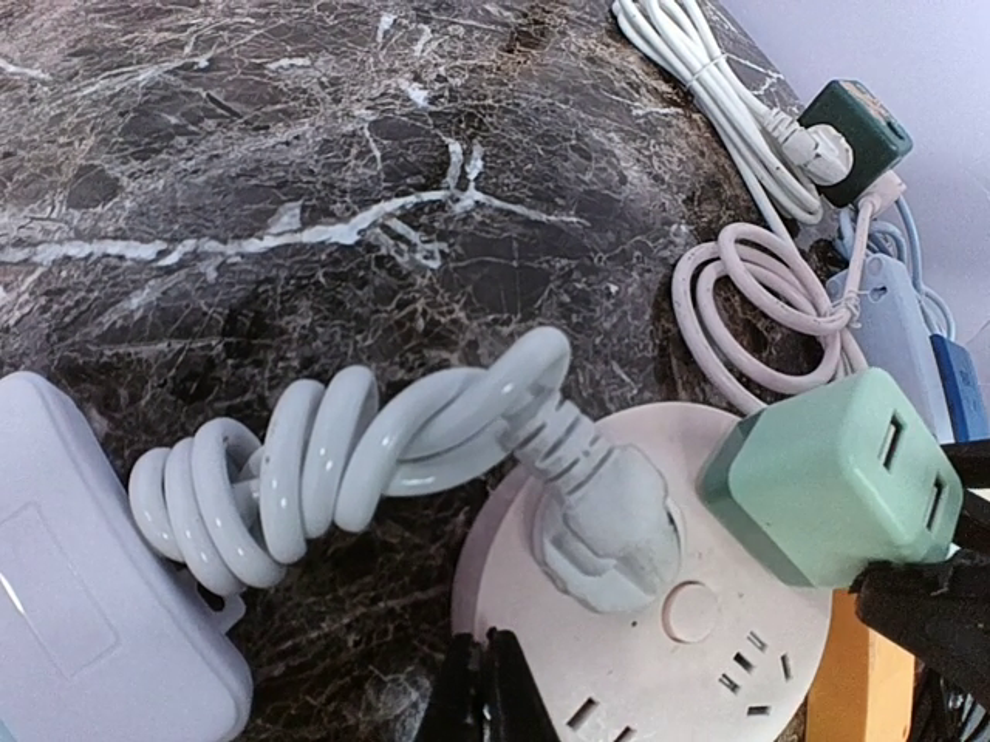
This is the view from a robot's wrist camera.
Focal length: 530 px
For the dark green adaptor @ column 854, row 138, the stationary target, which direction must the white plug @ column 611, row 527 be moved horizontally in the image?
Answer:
Right
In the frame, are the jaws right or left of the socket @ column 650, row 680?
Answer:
Left
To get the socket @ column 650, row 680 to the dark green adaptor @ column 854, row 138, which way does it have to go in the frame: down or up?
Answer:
Up
